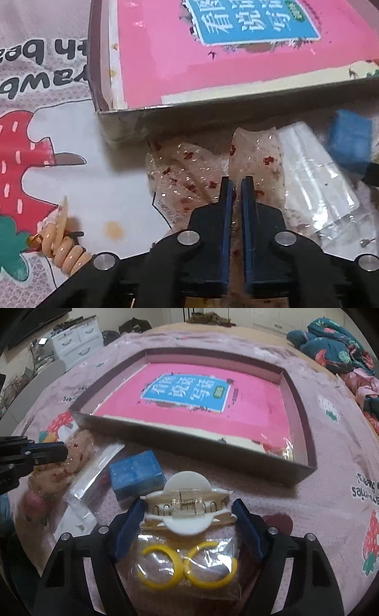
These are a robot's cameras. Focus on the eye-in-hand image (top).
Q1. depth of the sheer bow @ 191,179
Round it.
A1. approx. 14 centimetres

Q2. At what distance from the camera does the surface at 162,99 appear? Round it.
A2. approx. 18 centimetres

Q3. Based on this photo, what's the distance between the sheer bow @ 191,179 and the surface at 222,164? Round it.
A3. approx. 2 centimetres

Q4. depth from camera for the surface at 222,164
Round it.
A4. approx. 14 centimetres

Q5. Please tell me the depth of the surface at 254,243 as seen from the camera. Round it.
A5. approx. 8 centimetres

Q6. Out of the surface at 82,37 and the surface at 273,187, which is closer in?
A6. the surface at 273,187

